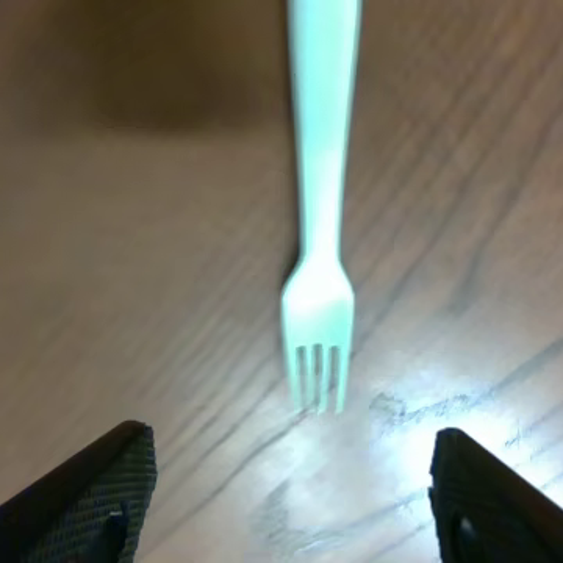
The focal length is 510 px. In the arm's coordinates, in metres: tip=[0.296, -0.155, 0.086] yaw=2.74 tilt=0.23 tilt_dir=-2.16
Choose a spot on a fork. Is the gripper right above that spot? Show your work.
Fork: at (316, 302)
Spot straight below the gripper: (278, 319)
Error right in the picture ~ 0.015 m
Error up in the picture ~ 0.006 m
Picture right, in the arm's axes = (cos(yaw), sin(yaw)) = (cos(2.74), sin(2.74)) = (-0.920, 0.391)
Picture up, in the arm's axes = (-sin(yaw), cos(yaw)) = (-0.391, -0.920)
Move = error right * picture right + error up * picture up = 0.015 * (-0.920, 0.391) + 0.006 * (-0.391, -0.920) = (-0.016, 0.000) m
Goal = tip + move = (0.296, -0.155) + (-0.016, 0.000) = (0.280, -0.155) m
Distance to move = sqrt((-0.016)**2 + 0.000**2) = 0.016 m
Lined up (within 0.02 m)? 0.016 < 0.02, so yes
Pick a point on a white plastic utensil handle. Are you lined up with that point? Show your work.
White plastic utensil handle: at (333, 71)
Spot straight below the gripper: (278, 319)
Error right in the picture ~ 0.018 m
Error up in the picture ~ 0.088 m
Picture right, in the arm's axes = (cos(yaw), sin(yaw)) = (cos(2.74), sin(2.74)) = (-0.920, 0.391)
Picture up, in the arm's axes = (-sin(yaw), cos(yaw)) = (-0.391, -0.920)
Move = error right * picture right + error up * picture up = 0.018 * (-0.920, 0.391) + 0.088 * (-0.391, -0.920) = (-0.051, -0.074) m
Goal = tip + move = (0.296, -0.155) + (-0.051, -0.074) = (0.245, -0.229) m
Distance to move = sqrt((-0.051)**2 + (-0.074)**2) = 0.090 m
Lined up (within 0.02 m)? 0.090 >= 0.02, so no
